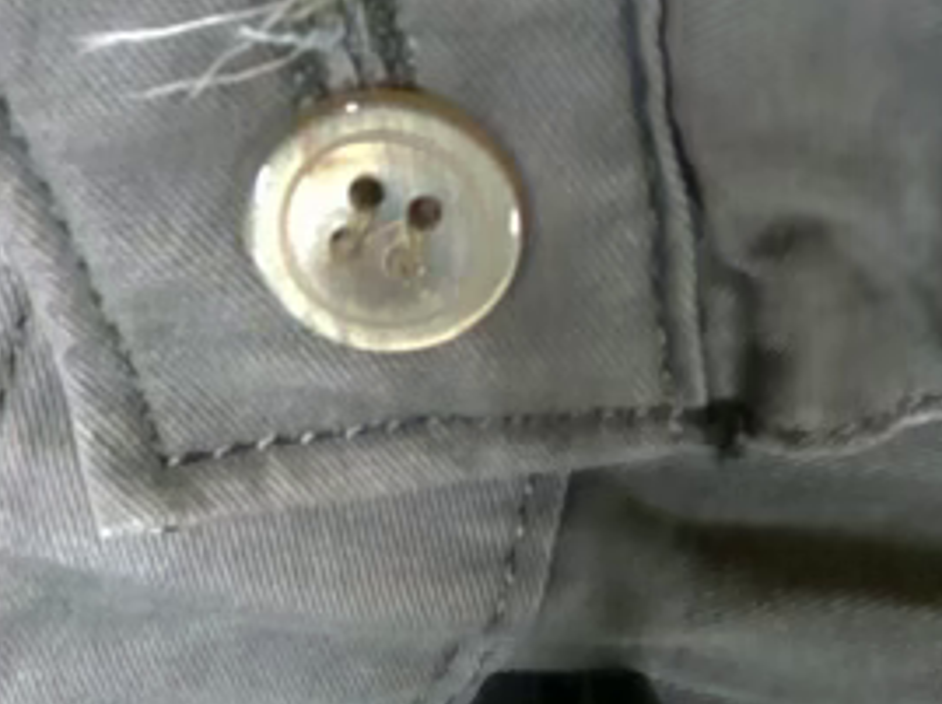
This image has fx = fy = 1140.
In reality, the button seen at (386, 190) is 1.8 centimetres wide.
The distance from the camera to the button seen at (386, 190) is 7.5 centimetres.
